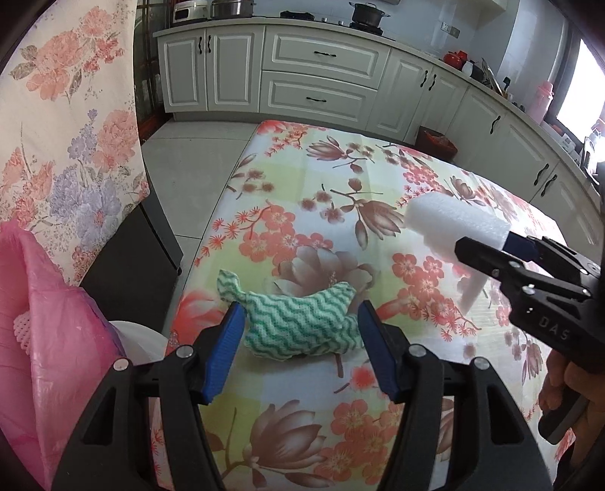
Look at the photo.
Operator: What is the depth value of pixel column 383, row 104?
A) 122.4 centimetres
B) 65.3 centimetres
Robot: A)
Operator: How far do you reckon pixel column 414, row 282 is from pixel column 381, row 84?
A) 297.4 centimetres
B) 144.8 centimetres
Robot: B)
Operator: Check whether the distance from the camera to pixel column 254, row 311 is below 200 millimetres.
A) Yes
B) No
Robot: A)
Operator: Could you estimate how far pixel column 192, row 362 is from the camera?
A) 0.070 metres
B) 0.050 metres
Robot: A)
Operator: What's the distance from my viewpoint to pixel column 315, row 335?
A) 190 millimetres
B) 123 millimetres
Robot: B)
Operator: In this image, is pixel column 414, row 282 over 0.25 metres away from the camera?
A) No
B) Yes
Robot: A)
